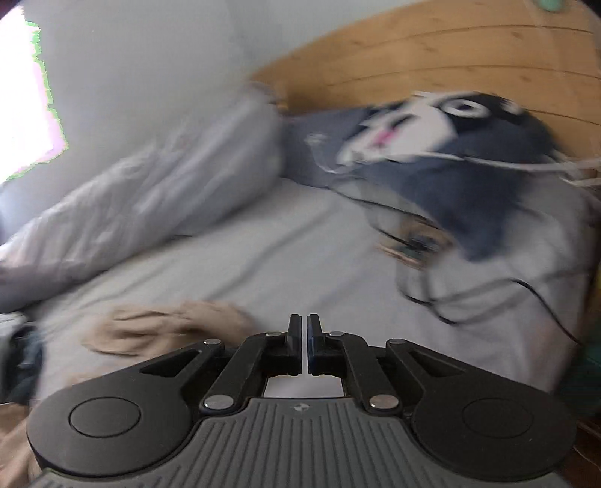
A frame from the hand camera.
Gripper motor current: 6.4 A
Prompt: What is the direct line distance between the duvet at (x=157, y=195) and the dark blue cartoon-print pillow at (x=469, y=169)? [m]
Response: That's roughly 0.642 m.

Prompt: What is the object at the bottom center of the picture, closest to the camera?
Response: It is a black robot gripper with two jaws.

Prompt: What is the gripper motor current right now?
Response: The gripper motor current is 6.4 A.

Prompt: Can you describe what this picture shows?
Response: A gripper is held in front of a bed with pale bedding, a dark blue pillow with a cartoon face, some loose cables and a wooden headboard.

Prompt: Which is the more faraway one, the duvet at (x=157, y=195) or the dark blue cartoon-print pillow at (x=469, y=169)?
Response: It would be the duvet.

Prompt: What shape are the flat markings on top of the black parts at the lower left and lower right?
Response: Round, like circles.

